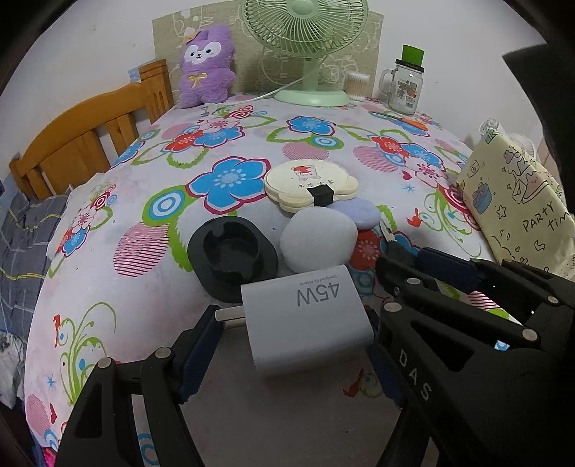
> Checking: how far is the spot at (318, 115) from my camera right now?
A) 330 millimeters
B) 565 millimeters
A)
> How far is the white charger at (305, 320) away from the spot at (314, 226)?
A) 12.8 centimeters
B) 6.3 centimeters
B)
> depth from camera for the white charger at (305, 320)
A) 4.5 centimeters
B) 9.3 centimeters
B)
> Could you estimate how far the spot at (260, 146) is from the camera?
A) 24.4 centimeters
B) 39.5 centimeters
A)
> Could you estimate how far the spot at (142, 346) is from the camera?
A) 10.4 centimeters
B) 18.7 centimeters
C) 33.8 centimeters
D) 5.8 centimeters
A)
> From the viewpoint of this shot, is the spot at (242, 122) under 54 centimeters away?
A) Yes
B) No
A)
